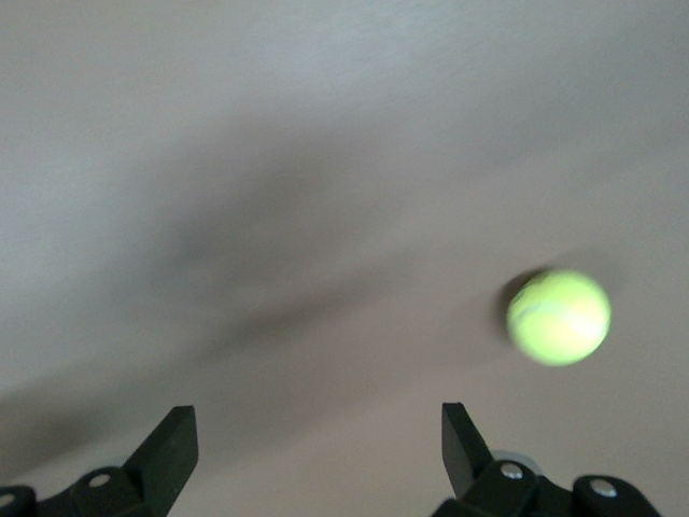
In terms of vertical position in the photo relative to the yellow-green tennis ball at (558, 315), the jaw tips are further down.
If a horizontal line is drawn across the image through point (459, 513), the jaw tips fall above it.
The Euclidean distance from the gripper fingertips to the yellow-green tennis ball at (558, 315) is 21.0 cm.
